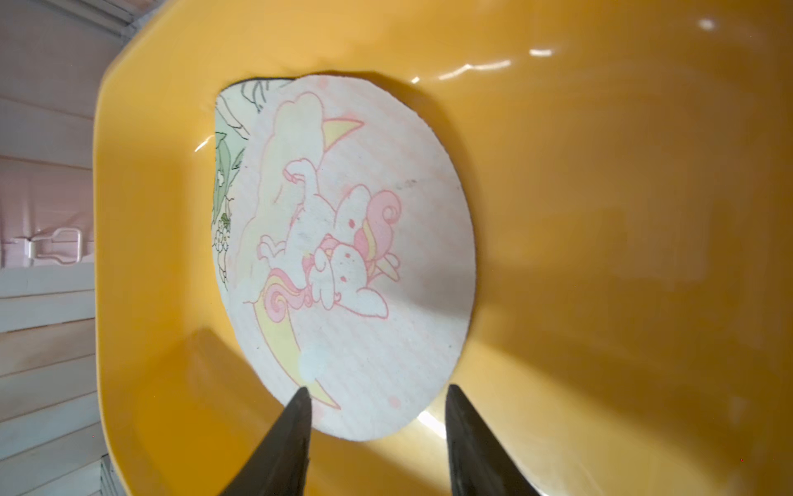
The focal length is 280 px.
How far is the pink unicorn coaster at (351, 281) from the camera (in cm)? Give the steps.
Real span ≈ 17.0 cm
Opposite edges: (341, 437), (358, 79)
Span in the image = sqrt((358 - 341)^2 + (437 - 79)^2) = 358 px
Depth = focal length * real span / span in the image = 280 * 17.0 / 358 = 13.3 cm
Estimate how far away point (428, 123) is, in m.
0.121
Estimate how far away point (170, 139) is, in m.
0.209
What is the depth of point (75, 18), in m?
0.377
